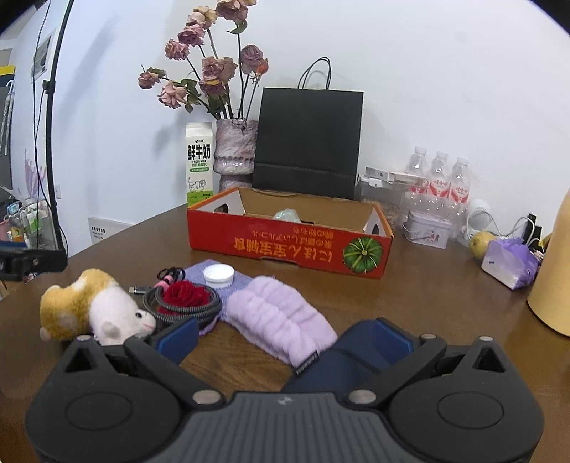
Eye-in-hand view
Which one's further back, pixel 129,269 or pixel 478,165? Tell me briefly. As for pixel 129,269 and pixel 478,165, the farther away is pixel 478,165.
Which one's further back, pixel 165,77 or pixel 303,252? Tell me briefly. As for pixel 165,77 and pixel 303,252, the farther away is pixel 165,77.
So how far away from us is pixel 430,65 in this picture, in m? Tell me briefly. In this image, the depth of pixel 430,65 is roughly 0.49 m.
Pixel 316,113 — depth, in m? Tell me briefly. The z-distance from the camera to pixel 316,113 is 0.55 m.
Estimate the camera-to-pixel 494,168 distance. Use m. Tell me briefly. Pixel 494,168 is at a depth of 0.54 m.
